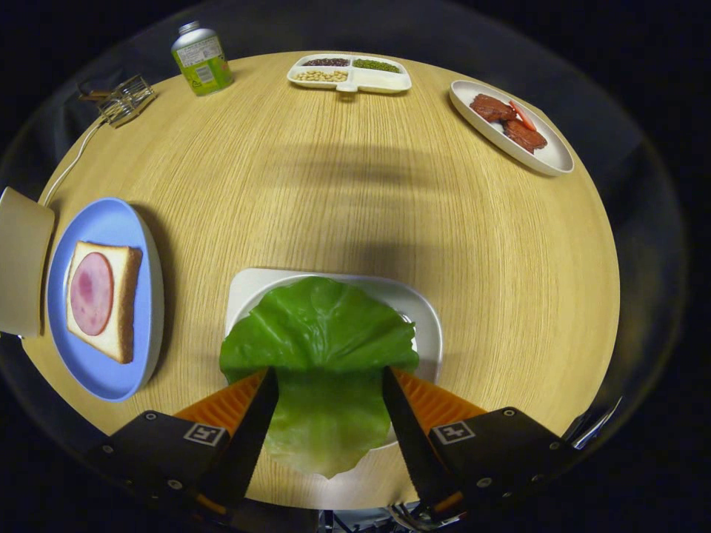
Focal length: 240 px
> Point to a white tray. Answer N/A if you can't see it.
427,314
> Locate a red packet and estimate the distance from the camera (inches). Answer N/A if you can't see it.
N/A
